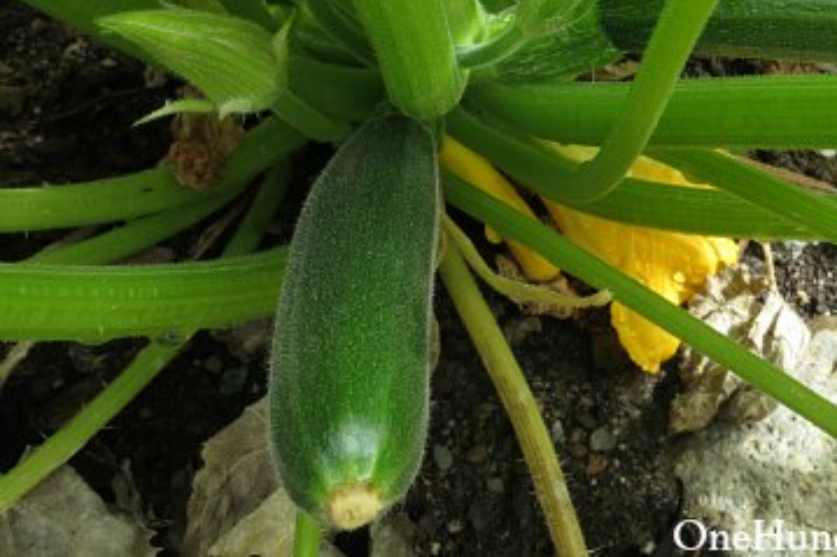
Please report the distance between the lens and the orange flower petal at pixel (649, 264).
65.0 centimetres
How much distance separates the camera from point (241, 47)?
49.3 centimetres
Point (665, 199) is how far from the camera?
59.1 centimetres
Measure how far the orange flower petal at pixel (649, 264) and point (665, 199) are from each other.
6.4 centimetres
